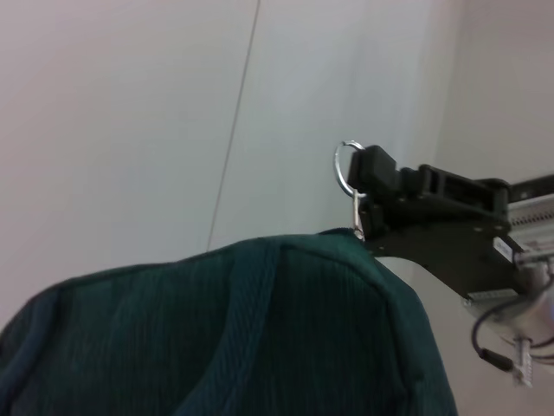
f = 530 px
1. Tell me how far into the scene the spot at column 306, row 61 sits, measured from the camera.
About 72.2 cm.
2. What's the depth of the spot at column 326, row 81 in this frame?
About 78.1 cm.
3. Can you tell if the spot at column 138, row 165 is more than 20 cm away from the camera? Answer yes or no.
Yes.
4. Quick one: depth of the spot at column 192, row 138?
About 56.2 cm.
5. In the actual world, the spot at column 405, row 35 is how far from the spot at column 240, row 174?
About 53.3 cm.
